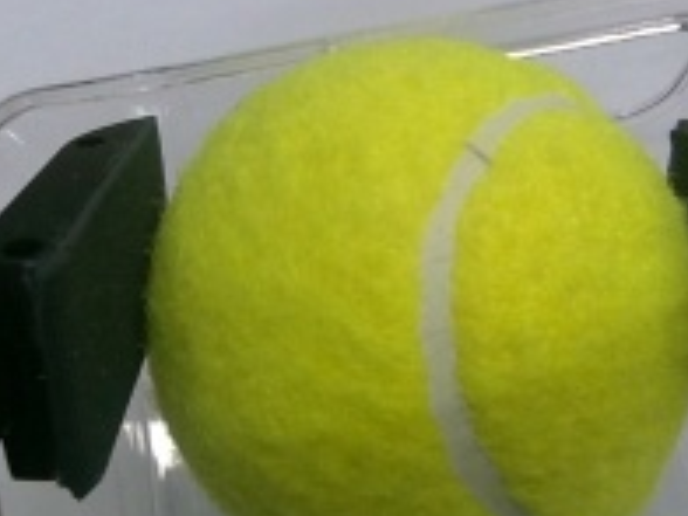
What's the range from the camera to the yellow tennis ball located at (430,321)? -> around 60 millimetres
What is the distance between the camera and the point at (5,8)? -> around 216 millimetres
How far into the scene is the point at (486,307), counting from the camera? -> around 61 millimetres
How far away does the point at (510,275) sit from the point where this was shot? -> around 62 millimetres
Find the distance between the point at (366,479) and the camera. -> around 65 millimetres
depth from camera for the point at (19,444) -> around 79 millimetres
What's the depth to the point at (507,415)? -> around 63 millimetres
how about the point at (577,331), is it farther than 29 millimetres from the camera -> yes
